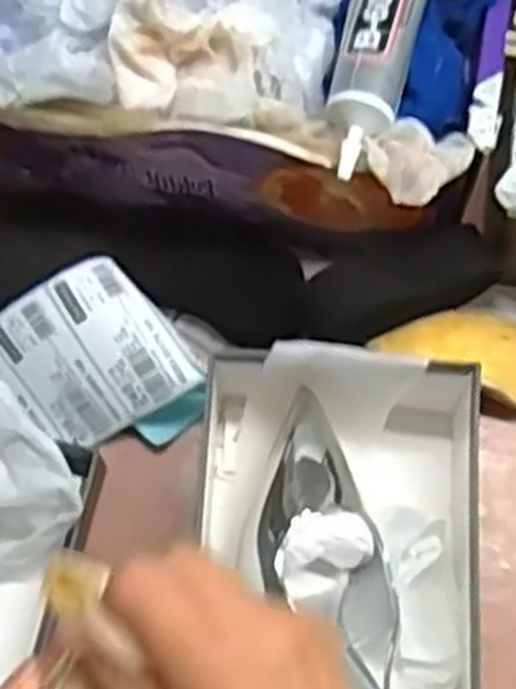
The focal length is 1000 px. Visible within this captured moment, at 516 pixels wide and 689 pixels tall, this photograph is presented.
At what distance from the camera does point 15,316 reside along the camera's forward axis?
0.629 meters

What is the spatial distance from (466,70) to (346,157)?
0.312 feet

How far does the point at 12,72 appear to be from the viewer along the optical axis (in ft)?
1.757

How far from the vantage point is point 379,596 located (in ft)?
1.881

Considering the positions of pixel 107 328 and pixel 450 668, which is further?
pixel 107 328

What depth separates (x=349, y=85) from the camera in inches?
22.19

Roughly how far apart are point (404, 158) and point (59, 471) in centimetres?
26.0

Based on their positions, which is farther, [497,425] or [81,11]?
[497,425]

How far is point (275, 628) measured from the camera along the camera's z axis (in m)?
0.329

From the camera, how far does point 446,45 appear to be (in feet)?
1.921

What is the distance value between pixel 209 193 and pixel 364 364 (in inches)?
5.95

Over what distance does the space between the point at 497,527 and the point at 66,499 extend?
0.269 m

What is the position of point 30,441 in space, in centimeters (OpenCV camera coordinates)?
(-12.9, 5.5, 56.6)

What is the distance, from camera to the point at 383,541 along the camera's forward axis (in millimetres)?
577

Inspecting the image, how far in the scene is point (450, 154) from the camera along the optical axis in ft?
1.802

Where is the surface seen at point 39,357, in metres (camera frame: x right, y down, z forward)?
(-0.137, 0.009, 0.630)

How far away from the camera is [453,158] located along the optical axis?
54.7 centimetres

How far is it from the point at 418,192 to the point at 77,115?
0.190m

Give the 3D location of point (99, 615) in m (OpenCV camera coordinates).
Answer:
(-0.054, 0.092, 0.334)

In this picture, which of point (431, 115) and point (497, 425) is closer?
point (431, 115)

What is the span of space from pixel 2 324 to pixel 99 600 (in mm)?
327
